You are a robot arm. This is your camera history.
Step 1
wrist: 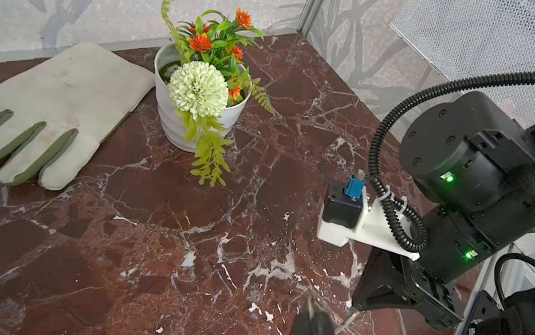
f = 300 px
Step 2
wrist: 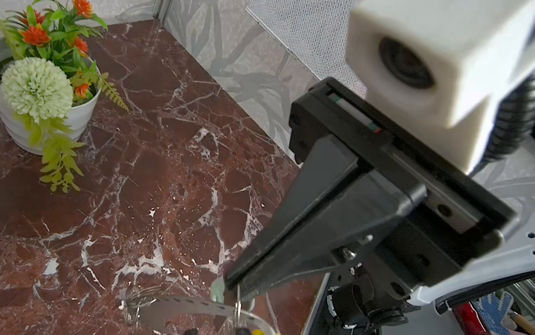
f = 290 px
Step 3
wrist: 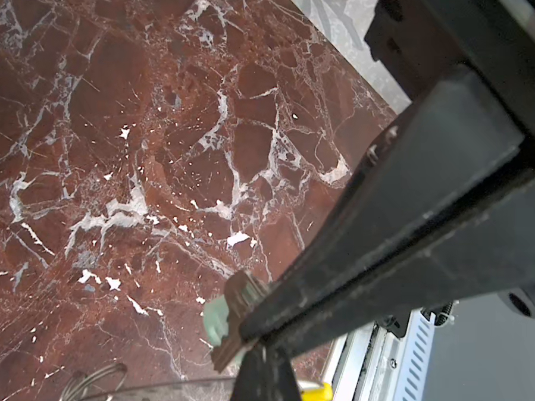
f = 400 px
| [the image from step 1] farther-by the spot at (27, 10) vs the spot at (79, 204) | 87 millimetres |
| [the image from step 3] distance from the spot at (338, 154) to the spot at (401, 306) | 501 millimetres |
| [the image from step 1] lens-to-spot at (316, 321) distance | 88 millimetres |
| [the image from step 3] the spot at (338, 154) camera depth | 581 millimetres |
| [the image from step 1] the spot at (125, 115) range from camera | 489 millimetres |
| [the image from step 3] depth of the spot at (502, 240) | 85 millimetres |
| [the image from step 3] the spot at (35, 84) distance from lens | 378 millimetres |
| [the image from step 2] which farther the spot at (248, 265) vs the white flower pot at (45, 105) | the white flower pot at (45, 105) |
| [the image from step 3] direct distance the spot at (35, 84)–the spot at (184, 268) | 221 millimetres |
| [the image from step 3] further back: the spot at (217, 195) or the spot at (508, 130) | the spot at (217, 195) |
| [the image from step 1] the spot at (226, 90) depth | 368 millimetres |
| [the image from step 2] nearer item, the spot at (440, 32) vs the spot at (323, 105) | the spot at (440, 32) |
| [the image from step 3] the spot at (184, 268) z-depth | 401 millimetres |
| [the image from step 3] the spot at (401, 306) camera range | 93 millimetres |
